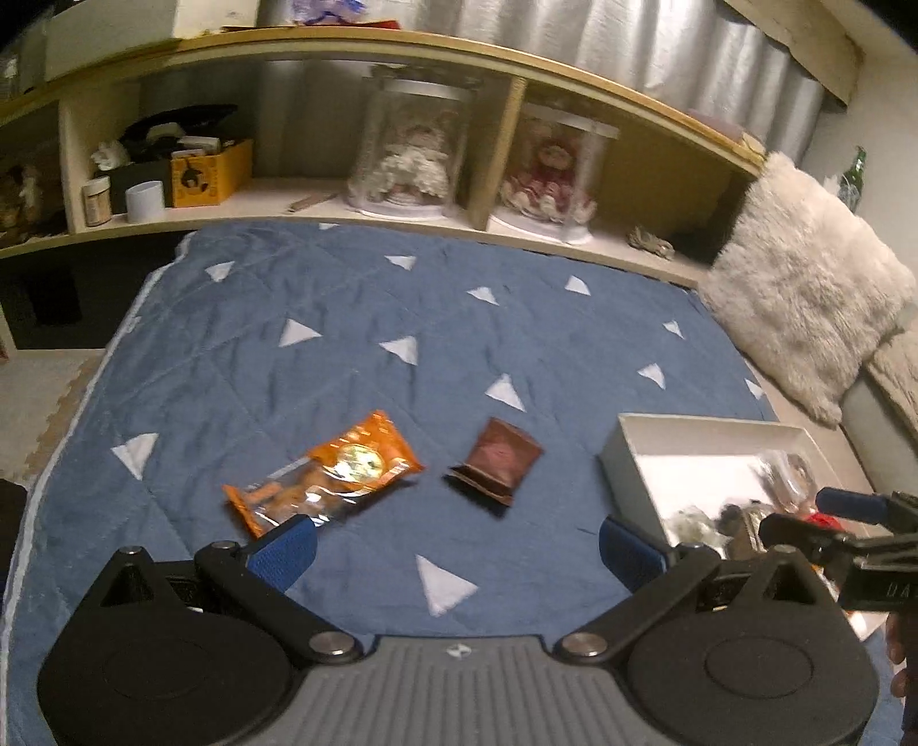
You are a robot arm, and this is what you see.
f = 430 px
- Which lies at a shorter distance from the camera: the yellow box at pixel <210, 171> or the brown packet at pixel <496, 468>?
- the brown packet
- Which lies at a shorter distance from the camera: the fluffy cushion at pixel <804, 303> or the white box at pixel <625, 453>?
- the white box
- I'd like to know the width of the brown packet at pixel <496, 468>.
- approximately 4.7 cm
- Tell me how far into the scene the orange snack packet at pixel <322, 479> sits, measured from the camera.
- approximately 26.5 cm
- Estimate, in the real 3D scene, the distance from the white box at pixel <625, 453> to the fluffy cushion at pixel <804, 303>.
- approximately 49.0 cm
